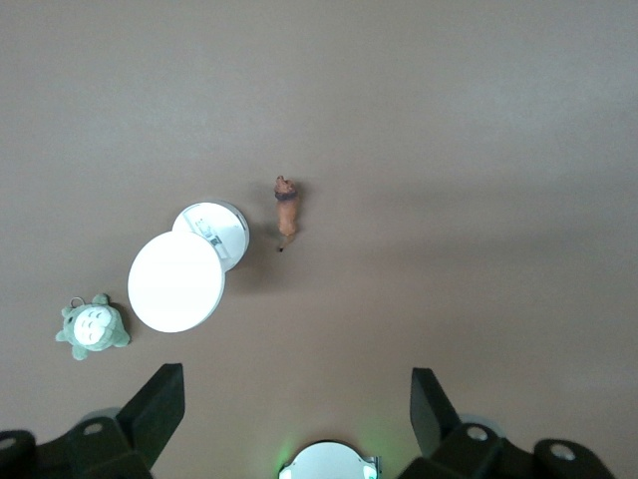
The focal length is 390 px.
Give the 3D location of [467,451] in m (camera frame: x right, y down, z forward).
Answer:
(0.037, 0.053, 0.097)

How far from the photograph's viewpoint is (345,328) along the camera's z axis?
2.261 ft

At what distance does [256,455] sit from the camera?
75.2 cm

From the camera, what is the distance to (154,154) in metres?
0.615

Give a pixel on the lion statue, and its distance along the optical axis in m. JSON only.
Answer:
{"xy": [287, 207], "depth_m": 0.576}

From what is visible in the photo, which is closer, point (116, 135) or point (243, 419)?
point (116, 135)

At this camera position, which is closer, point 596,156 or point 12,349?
point 596,156

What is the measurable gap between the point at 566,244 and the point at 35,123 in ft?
2.928

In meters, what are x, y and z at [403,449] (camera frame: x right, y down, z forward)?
(0.159, 0.402, 0.751)

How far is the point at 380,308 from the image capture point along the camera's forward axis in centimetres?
68.1

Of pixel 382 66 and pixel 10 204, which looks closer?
pixel 382 66

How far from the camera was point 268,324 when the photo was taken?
686mm

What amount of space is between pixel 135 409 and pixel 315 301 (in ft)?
1.851

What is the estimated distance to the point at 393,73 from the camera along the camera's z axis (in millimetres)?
591

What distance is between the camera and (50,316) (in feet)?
2.224

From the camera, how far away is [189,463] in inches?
29.76

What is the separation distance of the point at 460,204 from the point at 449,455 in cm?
59.1

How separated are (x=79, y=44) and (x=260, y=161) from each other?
31.7cm
